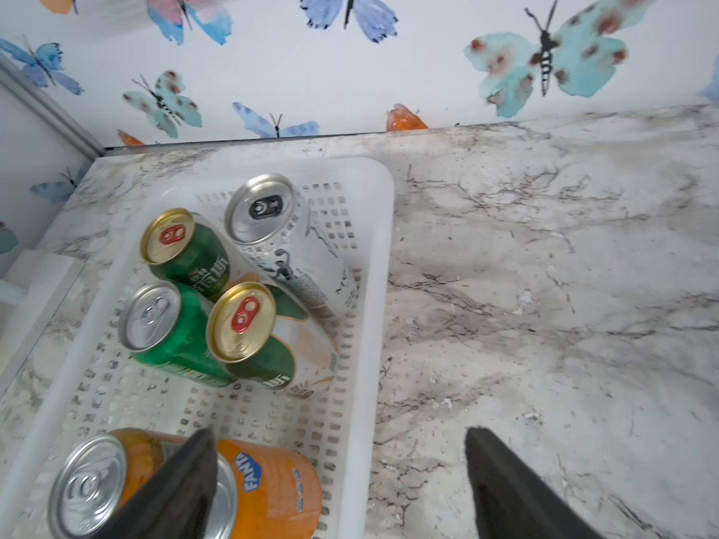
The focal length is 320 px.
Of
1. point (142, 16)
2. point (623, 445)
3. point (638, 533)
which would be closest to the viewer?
point (638, 533)

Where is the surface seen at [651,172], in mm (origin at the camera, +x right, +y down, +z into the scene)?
(273, -85, 326)

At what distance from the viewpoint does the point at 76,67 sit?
0.475 meters

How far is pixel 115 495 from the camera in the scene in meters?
0.176

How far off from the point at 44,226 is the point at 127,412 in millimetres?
539

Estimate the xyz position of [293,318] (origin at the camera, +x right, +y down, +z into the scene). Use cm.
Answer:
(-4.7, 3.2, 22.3)

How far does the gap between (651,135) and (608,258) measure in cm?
14.2

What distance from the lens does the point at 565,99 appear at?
0.375m

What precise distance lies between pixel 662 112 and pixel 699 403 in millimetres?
270

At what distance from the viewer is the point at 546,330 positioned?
11.17 inches

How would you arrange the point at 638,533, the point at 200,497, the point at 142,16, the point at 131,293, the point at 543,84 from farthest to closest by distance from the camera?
the point at 142,16
the point at 543,84
the point at 131,293
the point at 638,533
the point at 200,497

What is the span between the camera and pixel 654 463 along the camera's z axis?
0.763 feet

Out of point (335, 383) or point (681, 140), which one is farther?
point (681, 140)

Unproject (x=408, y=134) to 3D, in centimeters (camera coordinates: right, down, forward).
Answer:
(6.2, -16.3, 42.4)

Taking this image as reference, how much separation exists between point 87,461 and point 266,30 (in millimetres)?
433

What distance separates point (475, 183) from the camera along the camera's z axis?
1.203 ft

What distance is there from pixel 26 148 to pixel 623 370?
0.898 meters

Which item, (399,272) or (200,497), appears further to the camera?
(399,272)

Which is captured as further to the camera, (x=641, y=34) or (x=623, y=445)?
(x=641, y=34)

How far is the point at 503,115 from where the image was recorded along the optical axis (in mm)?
403

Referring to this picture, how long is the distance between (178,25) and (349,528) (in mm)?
530

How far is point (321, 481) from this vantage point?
10.39 inches

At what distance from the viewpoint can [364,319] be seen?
0.210m
